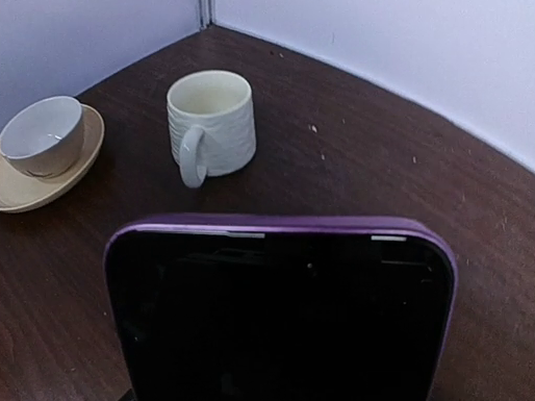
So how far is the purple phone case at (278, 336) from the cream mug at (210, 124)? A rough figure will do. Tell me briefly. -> About 30 cm apart.
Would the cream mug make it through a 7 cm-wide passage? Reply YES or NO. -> NO
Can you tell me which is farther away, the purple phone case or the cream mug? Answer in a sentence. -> The cream mug sits farther back.
